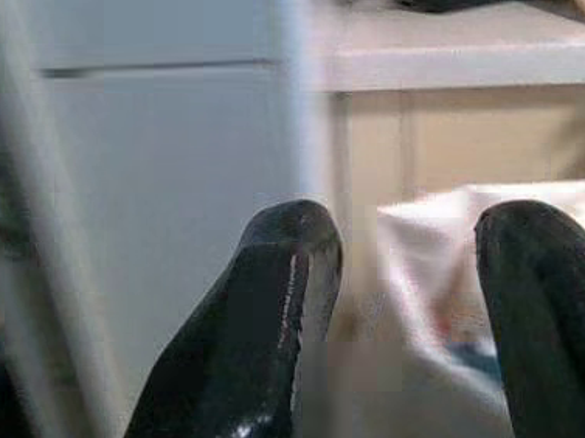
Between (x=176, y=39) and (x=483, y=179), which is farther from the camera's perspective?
(x=483, y=179)

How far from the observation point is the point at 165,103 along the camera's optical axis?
13.00 inches

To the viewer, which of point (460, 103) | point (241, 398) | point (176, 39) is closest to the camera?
point (241, 398)

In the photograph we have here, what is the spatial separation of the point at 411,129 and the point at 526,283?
53.4cm

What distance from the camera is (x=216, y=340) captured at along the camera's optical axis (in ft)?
0.221

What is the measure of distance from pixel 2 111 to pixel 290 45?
0.488 feet

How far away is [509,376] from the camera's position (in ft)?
0.281

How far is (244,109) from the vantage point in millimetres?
331

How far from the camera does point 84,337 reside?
415mm

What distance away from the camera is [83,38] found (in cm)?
31.0

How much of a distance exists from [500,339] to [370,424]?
27.8 cm

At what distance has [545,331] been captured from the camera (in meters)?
0.071

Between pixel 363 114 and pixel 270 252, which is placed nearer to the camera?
pixel 270 252

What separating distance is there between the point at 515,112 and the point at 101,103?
39.8 centimetres

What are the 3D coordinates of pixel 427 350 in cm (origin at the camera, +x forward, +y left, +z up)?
(31.3, -6.7, -6.5)

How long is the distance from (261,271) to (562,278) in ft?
0.115

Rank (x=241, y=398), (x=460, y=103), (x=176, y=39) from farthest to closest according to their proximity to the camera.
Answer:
(x=460, y=103), (x=176, y=39), (x=241, y=398)

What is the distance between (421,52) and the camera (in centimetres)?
55.0

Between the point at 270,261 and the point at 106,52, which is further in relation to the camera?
the point at 106,52

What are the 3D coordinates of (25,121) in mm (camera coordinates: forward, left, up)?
(332, 135, 50)

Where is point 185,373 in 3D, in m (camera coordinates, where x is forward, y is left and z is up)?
(0.065, 0.010, -0.015)

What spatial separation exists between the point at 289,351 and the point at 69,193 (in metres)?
0.317

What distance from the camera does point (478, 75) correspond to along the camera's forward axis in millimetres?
558
